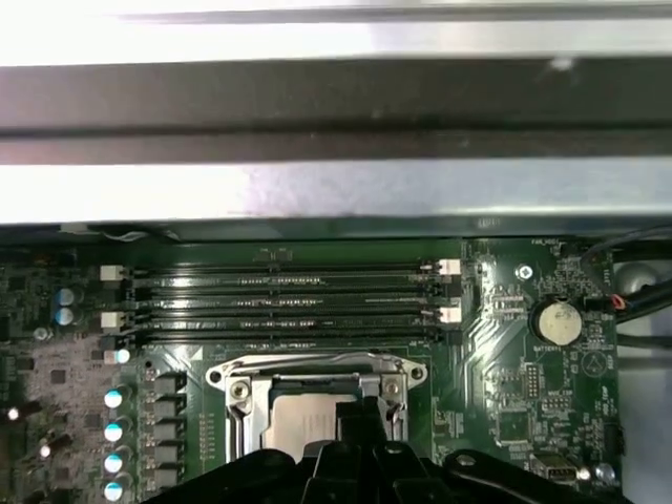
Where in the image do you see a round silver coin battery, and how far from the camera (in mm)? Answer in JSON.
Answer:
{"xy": [555, 322], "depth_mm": 190}

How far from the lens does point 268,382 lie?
18.8cm

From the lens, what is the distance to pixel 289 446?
18.5 cm

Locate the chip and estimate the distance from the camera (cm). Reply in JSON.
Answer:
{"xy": [299, 431], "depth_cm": 18.6}

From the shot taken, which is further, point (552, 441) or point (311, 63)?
point (552, 441)

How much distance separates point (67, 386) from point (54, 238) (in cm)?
7.1

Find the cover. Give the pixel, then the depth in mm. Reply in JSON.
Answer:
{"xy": [316, 374], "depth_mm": 192}

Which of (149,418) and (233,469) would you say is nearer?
(233,469)

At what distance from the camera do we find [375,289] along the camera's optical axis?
194 millimetres

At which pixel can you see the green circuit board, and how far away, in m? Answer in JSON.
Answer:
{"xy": [504, 421], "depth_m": 0.194}

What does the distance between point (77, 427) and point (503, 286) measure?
0.211 metres

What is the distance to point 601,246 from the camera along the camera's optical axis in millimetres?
194

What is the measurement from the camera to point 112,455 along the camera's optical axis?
18.5 cm

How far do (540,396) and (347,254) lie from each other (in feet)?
0.371

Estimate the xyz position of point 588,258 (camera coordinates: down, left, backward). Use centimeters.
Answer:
(0.1, -12.1, -19.7)

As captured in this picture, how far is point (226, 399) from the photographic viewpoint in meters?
0.190

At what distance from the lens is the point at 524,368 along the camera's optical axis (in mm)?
195

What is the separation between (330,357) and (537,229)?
0.111 m

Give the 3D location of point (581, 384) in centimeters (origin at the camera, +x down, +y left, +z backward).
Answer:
(6.1, -11.7, -19.5)

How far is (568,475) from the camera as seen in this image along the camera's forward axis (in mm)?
181
